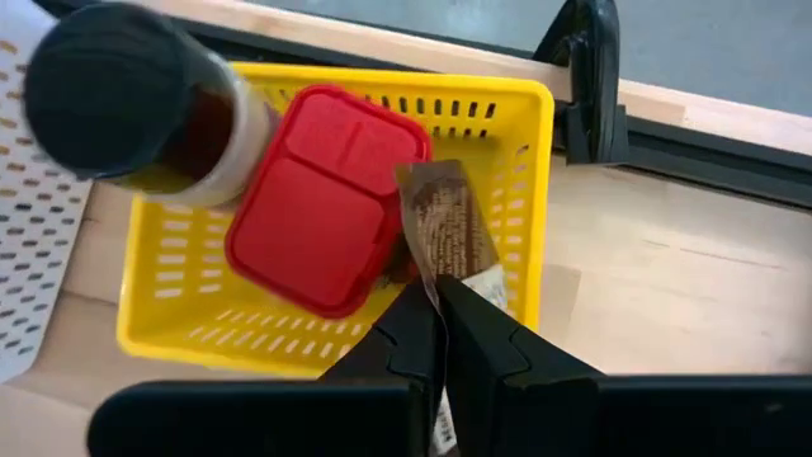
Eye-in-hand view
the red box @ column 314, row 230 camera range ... 121mm
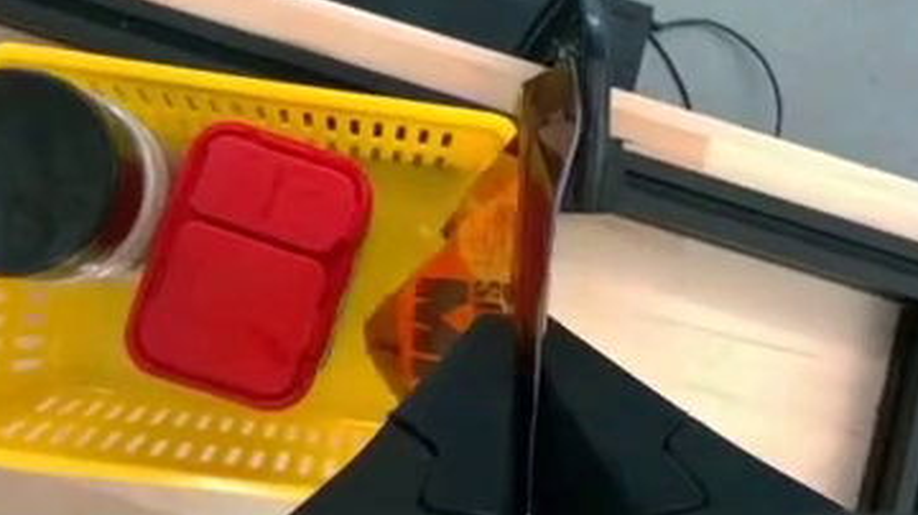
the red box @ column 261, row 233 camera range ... 201mm
